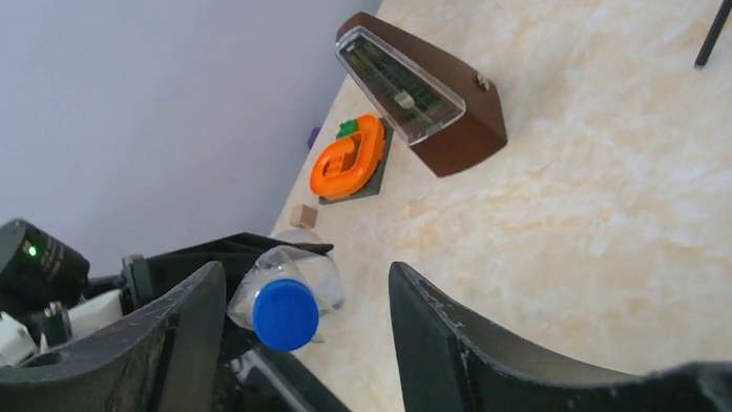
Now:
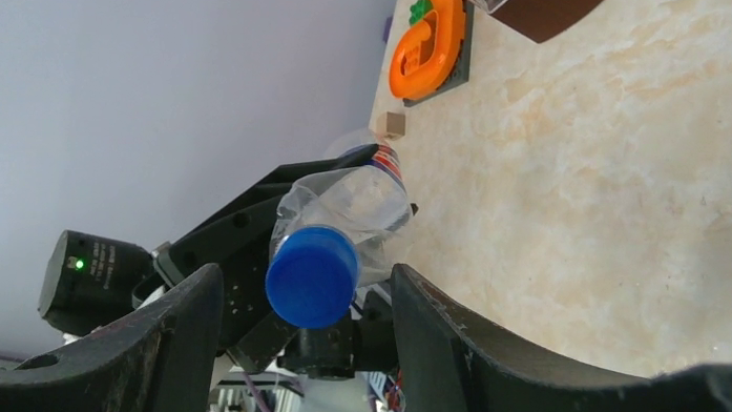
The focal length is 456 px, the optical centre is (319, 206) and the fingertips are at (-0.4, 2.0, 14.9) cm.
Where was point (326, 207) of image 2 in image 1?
[297, 270]
